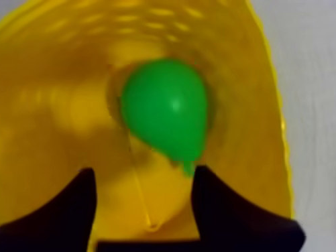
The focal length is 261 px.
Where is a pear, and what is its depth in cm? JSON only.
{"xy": [165, 107], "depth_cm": 18.3}
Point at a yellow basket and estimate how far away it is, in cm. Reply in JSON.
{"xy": [16, 134], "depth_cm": 17.6}
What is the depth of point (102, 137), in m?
0.226
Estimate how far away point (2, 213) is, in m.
0.149
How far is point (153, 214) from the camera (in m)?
0.235
